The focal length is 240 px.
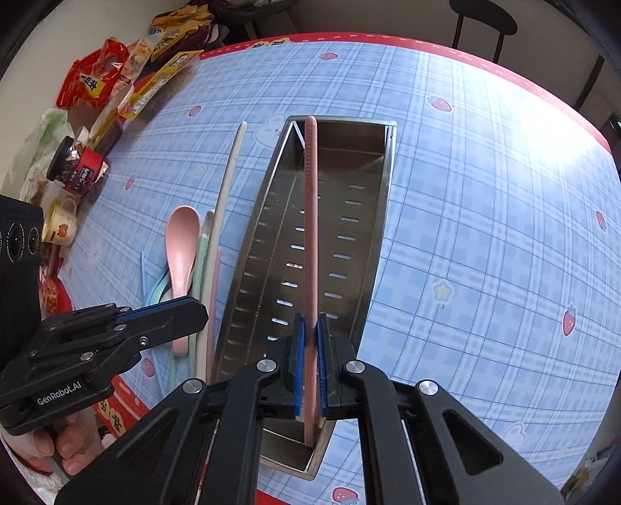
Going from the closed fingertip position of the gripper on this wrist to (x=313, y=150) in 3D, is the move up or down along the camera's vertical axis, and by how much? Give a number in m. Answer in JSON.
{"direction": "up", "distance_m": 0.081}

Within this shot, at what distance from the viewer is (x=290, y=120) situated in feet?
0.61

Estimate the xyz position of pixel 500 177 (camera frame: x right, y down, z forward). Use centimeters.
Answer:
(18.8, -8.0, 16.9)

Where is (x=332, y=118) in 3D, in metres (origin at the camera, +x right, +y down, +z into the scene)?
(0.020, -0.119, 0.178)

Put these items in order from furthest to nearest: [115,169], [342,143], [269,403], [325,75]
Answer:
[115,169] → [325,75] → [342,143] → [269,403]

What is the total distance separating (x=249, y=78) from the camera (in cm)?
28.6

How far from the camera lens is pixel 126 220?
0.28 meters

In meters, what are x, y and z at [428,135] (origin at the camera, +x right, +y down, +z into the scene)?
(0.120, -0.124, 0.196)

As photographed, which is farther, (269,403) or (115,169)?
(115,169)

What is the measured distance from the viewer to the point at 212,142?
0.865ft

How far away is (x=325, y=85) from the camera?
243 millimetres

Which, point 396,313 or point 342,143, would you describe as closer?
point 396,313

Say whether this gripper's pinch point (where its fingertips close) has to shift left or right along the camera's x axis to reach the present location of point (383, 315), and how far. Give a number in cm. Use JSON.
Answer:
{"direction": "right", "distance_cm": 5.6}

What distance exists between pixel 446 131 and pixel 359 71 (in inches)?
5.69

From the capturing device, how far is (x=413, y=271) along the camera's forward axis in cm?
17.5

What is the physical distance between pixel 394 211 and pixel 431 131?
10.5 cm

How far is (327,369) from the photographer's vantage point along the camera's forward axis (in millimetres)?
80

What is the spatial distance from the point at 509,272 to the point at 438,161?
12.1 cm

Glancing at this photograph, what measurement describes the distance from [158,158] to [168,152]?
0.071 feet

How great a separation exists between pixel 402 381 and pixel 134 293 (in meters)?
0.31

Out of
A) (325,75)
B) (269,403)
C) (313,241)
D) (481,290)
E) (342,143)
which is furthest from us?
(325,75)

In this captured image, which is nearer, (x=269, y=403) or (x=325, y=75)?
(x=269, y=403)

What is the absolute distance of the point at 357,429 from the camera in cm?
15.5

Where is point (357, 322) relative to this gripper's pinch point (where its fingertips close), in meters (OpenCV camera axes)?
(0.028, 0.002, 0.009)

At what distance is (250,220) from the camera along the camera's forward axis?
0.17 meters

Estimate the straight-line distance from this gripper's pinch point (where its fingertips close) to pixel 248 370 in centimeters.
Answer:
5.8

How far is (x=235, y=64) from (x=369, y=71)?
0.25 meters
